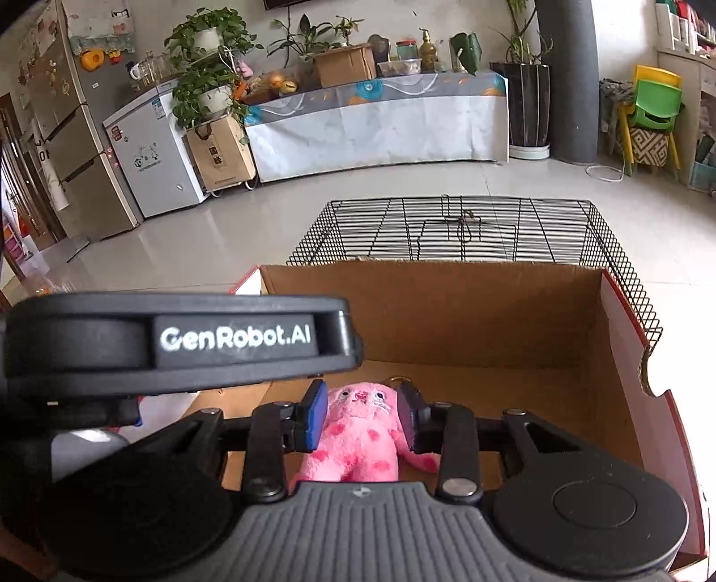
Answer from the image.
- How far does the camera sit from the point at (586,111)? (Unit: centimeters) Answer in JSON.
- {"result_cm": 101}
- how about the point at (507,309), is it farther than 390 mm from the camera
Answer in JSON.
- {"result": false}
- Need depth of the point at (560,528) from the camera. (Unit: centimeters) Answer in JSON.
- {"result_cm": 4}
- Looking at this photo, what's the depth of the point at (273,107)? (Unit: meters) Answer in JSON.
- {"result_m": 1.29}
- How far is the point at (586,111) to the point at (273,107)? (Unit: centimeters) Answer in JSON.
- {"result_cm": 143}
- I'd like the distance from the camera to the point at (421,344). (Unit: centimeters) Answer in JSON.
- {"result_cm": 31}
